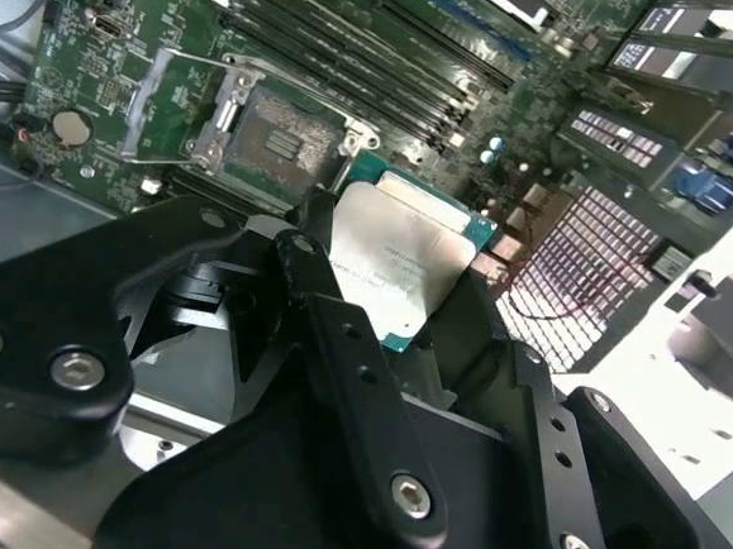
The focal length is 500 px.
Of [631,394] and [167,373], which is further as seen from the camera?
[631,394]

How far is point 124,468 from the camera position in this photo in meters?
0.061

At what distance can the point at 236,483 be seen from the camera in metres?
0.061

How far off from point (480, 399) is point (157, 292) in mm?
74

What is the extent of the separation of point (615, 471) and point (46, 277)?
4.23 inches

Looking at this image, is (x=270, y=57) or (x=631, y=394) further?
(x=631, y=394)

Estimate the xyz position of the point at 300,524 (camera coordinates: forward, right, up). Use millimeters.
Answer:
(61, -8, -31)

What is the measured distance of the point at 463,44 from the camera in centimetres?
28.8

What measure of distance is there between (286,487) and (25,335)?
0.038 meters

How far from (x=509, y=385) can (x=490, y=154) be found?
232 millimetres

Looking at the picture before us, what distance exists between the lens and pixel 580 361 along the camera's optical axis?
0.228 meters

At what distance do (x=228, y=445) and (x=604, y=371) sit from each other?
0.624 ft

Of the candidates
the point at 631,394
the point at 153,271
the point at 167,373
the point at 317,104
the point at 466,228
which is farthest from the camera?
the point at 631,394

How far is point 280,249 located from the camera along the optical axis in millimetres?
107

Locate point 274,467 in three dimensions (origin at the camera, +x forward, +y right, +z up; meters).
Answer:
(0.066, -0.012, -0.026)

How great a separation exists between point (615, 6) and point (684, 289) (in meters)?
0.181

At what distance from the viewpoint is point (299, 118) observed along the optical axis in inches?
11.85

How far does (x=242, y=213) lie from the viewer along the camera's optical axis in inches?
12.92

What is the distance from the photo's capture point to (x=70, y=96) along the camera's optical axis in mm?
288

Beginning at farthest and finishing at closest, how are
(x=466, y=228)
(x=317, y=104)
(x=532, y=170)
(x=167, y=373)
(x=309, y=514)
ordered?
(x=532, y=170) → (x=317, y=104) → (x=167, y=373) → (x=466, y=228) → (x=309, y=514)

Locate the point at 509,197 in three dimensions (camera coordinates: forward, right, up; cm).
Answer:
(33.1, 9.4, 5.0)

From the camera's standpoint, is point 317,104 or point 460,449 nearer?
point 460,449

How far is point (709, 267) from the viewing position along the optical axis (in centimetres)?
19.2
